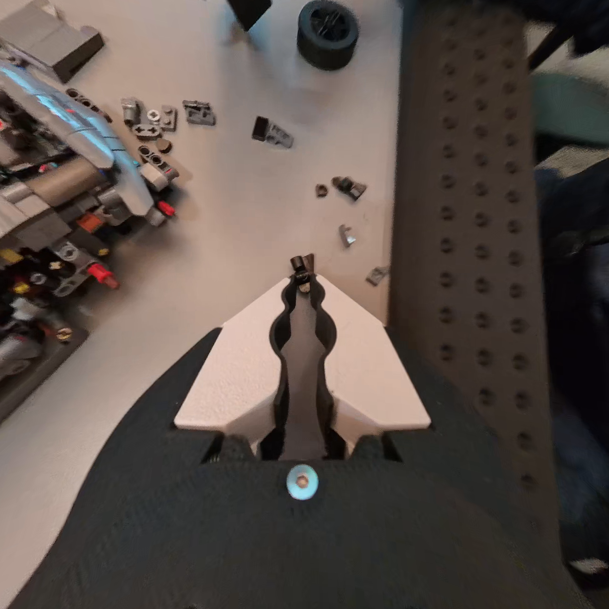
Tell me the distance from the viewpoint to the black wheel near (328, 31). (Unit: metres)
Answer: Roughly 0.178 metres
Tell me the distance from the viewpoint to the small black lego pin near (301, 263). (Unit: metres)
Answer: Roughly 0.154 metres
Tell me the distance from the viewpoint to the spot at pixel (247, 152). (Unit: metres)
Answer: Roughly 0.169 metres
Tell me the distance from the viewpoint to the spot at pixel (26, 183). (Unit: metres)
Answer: Roughly 0.099 metres
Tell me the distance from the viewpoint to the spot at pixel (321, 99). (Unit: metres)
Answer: Roughly 0.184 metres
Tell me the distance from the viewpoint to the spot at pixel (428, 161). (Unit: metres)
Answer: Roughly 0.165 metres
